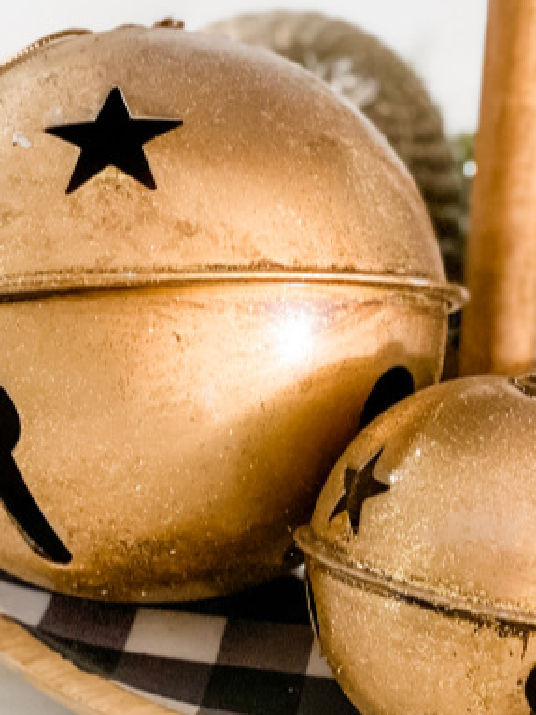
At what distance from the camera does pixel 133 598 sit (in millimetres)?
475

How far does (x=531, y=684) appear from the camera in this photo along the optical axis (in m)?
0.40

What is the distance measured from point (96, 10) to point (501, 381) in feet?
2.15

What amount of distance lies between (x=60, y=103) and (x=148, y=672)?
0.48 feet

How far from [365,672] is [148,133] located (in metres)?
0.14

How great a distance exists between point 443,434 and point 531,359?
138 mm

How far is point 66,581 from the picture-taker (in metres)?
0.47

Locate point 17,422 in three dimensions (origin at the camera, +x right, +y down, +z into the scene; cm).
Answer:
(-6, 2, 44)

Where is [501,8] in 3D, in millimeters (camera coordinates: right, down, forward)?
(66, -98, 500)

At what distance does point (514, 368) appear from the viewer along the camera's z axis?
0.54 metres

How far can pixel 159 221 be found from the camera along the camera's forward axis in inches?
16.7

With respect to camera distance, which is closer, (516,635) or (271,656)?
(516,635)

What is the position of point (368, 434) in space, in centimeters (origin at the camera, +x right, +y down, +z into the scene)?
(2, 2, 42)

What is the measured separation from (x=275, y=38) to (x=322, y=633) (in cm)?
25

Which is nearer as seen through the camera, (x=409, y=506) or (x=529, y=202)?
(x=409, y=506)

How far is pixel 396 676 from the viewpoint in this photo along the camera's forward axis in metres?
0.41

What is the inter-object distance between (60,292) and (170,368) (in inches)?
1.3

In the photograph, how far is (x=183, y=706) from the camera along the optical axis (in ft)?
1.47

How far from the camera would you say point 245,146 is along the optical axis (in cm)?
44

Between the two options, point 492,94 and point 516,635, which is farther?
point 492,94

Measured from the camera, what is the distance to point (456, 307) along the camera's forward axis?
0.48m
